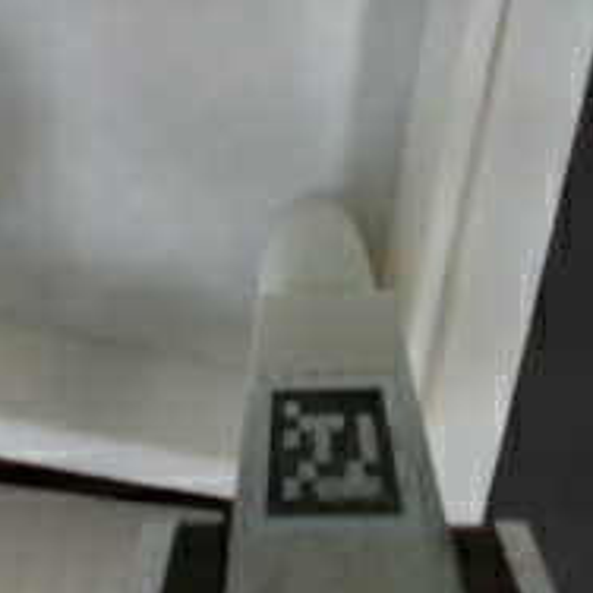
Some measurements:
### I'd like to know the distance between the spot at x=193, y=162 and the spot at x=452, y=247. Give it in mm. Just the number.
65

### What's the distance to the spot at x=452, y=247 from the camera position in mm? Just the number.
112

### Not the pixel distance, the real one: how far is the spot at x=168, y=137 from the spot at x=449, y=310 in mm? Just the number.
73

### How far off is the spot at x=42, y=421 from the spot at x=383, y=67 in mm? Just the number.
97

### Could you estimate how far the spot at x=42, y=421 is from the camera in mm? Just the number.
121

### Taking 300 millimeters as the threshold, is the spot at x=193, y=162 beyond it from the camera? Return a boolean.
false

